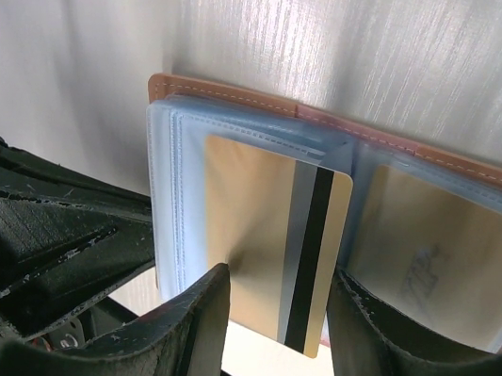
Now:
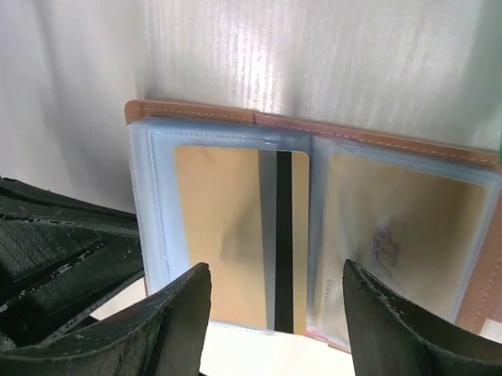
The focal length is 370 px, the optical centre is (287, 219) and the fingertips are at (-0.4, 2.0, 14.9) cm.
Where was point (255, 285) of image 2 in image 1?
[274, 293]
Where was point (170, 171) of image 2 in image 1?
[192, 161]
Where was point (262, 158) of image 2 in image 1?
[299, 166]
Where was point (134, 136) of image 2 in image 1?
[155, 117]
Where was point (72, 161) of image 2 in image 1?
[86, 131]
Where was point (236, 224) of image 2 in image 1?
[262, 229]
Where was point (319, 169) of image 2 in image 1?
[361, 181]
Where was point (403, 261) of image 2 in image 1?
[439, 293]
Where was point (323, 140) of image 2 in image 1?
[372, 148]
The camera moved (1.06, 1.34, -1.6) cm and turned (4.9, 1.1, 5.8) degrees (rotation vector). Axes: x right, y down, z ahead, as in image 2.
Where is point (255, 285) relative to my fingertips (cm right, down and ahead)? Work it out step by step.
Match in image 1: (274, 293)
Lens distortion: small
Corrected for the turn = (274, 293) rotated by (-4.9, -1.1, -5.8) degrees = (276, 328)
Disparity in y = 328 − 285 = 43 px
Pixels from centre = 328 − 219 = 109 px
Depth = (focal length × move down − pixels from centre × move ahead) / disparity = (370 × 1.34 − 109 × (-1.6)) / 43 = (495.8 − (-174.4)) / 43 = 670.2 / 43 = 15.6 cm
Right of the camera = (x − centre x) × depth / focal length = (255 − 287) × 15.6 / 370 = -1.3 cm
Down from the camera = (y − centre y) × depth / focal length = (285 − 219) × 15.6 / 370 = 2.8 cm
Offset = (right, down, depth) − fingertips = (-1.3, 2.8, 15.6) − (-0.4, 2.0, 14.9) = (-0.9, 0.8, 0.7) cm
Between the fingers? maybe
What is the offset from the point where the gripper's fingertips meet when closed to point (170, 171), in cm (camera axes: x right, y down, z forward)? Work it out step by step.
Match in image 1: (192, 161)
Lens distortion: small
Corrected for the turn = (192, 161) rotated by (-4.9, -1.1, -5.8) degrees = (181, 203)
Disparity in y = 203 − 171 = 32 px
Pixels from centre = 203 − 219 = -16 px
Depth = (focal length × move down − pixels from centre × move ahead) / disparity = (370 × 1.34 − (-16) × (-1.6)) / 32 = (495.8 − 25.6) / 32 = 470.2 / 32 = 14.7 cm
Right of the camera = (x − centre x) × depth / focal length = (170 − 287) × 14.7 / 370 = -4.6 cm
Down from the camera = (y − centre y) × depth / focal length = (171 − 219) × 14.7 / 370 = -1.9 cm
Offset = (right, down, depth) − fingertips = (-4.6, -1.9, 14.7) − (-0.4, 2.0, 14.9) = (-4.2, -3.9, -0.2) cm
Between the fingers? no
